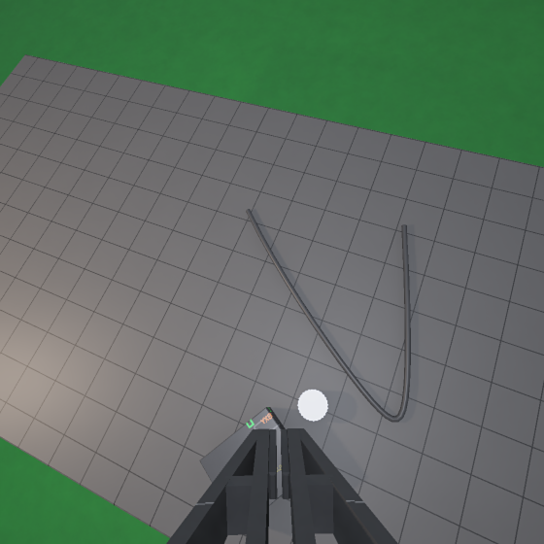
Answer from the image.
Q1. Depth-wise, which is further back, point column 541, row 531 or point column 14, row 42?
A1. The more distant is point column 14, row 42.

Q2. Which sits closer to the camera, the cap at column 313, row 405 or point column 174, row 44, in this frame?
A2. The cap at column 313, row 405 is closest.

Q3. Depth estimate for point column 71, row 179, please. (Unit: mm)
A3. Maybe 535 millimetres.

